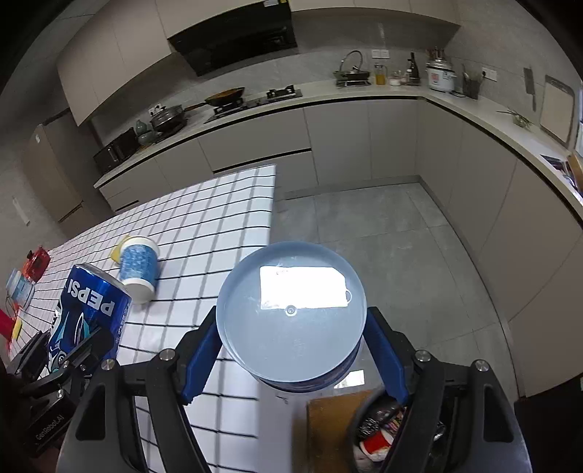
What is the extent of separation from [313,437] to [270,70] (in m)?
2.23

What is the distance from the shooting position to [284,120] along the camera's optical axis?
1303mm

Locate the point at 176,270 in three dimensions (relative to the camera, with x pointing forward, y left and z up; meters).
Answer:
(0.303, 0.176, -0.029)

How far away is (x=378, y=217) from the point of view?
1.49 metres

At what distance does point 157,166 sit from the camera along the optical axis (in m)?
1.49

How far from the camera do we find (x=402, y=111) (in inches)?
47.07

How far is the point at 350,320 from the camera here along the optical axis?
91 millimetres

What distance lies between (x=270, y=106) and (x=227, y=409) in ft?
5.02

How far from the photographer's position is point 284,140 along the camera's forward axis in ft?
4.66

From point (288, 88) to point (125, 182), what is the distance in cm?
160.5

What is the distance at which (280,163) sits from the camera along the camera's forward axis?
61.64 inches

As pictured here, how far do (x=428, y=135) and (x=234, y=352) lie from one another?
5.589 ft

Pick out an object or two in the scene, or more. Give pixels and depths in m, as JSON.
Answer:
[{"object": "bowl", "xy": [291, 316], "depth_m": 0.095}]

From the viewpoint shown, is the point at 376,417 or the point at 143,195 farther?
the point at 143,195

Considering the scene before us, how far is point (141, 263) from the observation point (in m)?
0.26

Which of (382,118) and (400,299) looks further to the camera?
(382,118)

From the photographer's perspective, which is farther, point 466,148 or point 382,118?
point 382,118

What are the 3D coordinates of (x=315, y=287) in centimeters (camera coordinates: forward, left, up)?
(10.1, -1.0, -1.7)
